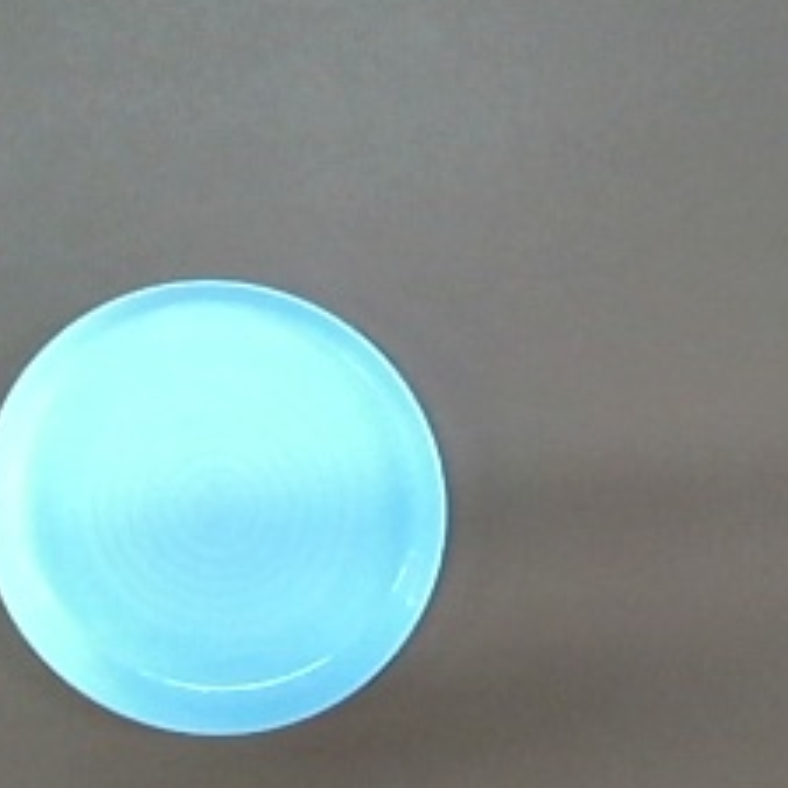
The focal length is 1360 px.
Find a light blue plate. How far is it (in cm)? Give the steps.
Pixel: (208, 485)
Endpoints: (213, 281), (213, 733)
Apparent size = 733 − 281 = 452 px
True size ≈ 18.4 cm
Depth = focal length × true size ÷ apparent size = 1360 × 18.4 ÷ 452 = 55.4 cm
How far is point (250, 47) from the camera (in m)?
0.518
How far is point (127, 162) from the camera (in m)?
0.526
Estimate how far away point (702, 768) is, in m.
0.588
